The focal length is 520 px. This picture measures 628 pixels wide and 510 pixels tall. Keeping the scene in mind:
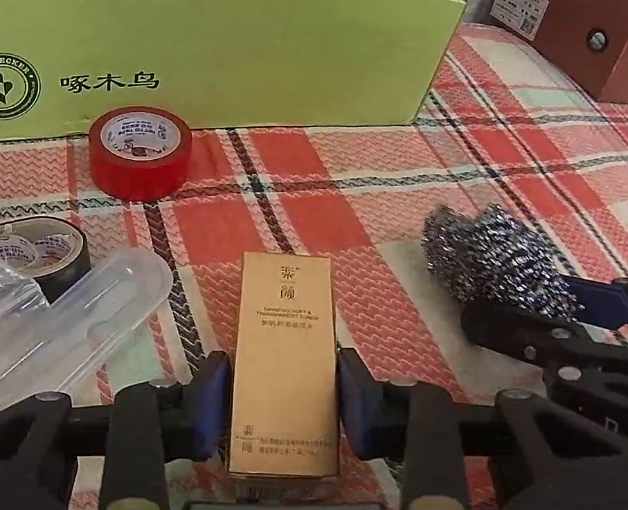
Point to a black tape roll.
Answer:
(37, 252)

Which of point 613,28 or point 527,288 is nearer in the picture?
point 527,288

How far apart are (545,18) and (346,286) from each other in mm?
423

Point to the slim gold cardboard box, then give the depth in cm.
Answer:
(286,362), 14.0 cm

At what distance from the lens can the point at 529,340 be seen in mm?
177

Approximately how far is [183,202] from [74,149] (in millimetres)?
63

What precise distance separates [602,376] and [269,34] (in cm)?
19.5

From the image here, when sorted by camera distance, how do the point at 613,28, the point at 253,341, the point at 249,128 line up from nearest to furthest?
1. the point at 253,341
2. the point at 249,128
3. the point at 613,28

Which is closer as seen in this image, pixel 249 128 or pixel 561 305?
pixel 561 305

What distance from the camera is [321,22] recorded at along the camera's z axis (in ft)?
0.74

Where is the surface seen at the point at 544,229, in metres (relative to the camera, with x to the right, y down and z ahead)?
(0.134, -0.014, 0.278)

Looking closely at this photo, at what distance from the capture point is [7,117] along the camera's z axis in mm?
200

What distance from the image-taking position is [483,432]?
93 millimetres

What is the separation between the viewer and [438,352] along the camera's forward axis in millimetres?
198

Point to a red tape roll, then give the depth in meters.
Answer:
[139, 151], 0.205 meters

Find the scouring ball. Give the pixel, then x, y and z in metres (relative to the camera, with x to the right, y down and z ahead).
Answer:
(494, 263), at (0.072, 0.004, 0.197)

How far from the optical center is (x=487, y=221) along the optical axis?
0.21 m

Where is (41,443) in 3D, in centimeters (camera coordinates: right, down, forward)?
(-4.4, 3.2, 7.2)

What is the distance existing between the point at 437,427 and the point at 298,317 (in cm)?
7.1

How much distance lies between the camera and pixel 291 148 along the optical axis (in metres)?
0.26

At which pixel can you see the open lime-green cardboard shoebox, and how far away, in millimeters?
[179,58], 215 millimeters

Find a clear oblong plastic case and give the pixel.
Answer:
(27,338)

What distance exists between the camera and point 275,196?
0.767 ft
